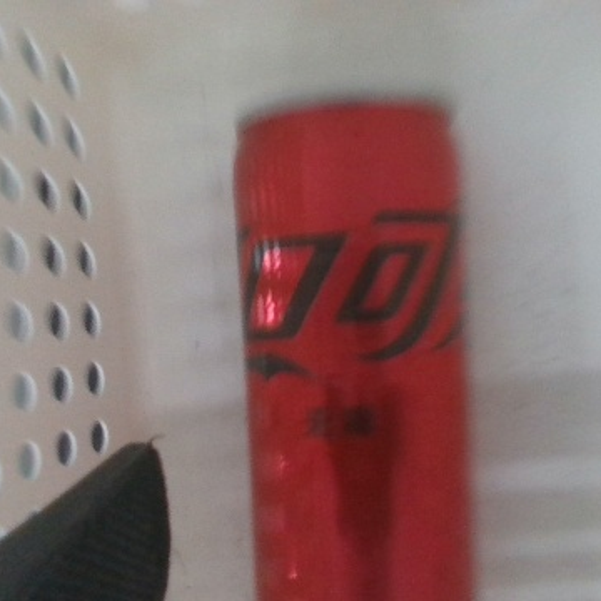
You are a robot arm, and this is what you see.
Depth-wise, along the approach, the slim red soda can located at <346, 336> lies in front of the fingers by 5.7 cm.
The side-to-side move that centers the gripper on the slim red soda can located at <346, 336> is 1.0 cm to the left.
